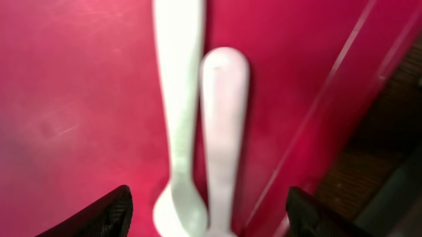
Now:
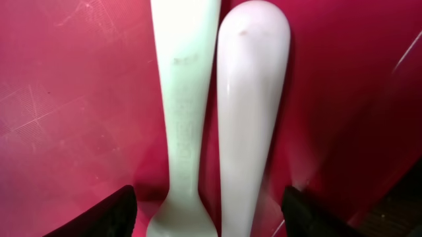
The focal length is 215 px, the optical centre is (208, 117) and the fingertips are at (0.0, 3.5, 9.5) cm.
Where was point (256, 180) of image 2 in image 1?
[232, 170]
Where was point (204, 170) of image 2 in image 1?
[197, 161]
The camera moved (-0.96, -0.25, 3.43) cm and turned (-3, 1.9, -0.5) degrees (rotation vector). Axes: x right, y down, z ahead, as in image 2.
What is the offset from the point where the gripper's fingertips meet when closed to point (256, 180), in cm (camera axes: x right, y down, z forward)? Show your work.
Match in image 1: (232, 170)
Lens distortion: small
With the camera's turn undone = (232, 170) rotated by (3, -1.9, 0.5) degrees = (224, 158)
Shift in x = 224 - 256 = -32 px
Pixels from centre = 224 - 208 = 16 px
Depth = (focal length * move right - pixels from centre * move ahead) / shift = (215 * (-0.96) - 16 * 3.43) / (-32) = (-206.4 - 54.88) / (-32) = -261.28 / (-32) = 8.2 cm
Right of the camera = (x - centre x) * depth / focal length = (256 - 208) * 8.2 / 215 = 1.8 cm
Down from the camera = (y - centre y) * depth / focal length = (180 - 117) * 8.2 / 215 = 2.4 cm
From the fingertips = (right, down, depth) - fingertips = (1.8, 2.4, 8.2) - (0.0, 3.5, 9.5) = (1.8, -1.1, -1.3) cm
If I closed now, would that point be between the fingertips? maybe
